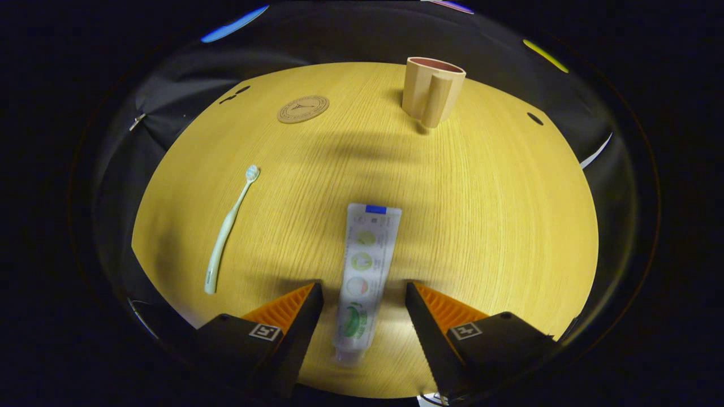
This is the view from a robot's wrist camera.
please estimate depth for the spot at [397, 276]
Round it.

Approximately 0.15 m.

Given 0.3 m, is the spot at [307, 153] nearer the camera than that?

Yes.

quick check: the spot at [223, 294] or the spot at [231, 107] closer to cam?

The spot at [223, 294].

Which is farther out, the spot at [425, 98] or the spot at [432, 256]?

The spot at [425, 98].

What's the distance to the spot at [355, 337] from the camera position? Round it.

Approximately 0.12 m.

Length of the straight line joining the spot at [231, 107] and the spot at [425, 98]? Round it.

Approximately 0.46 m.

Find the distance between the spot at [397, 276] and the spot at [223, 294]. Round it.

Approximately 0.20 m.

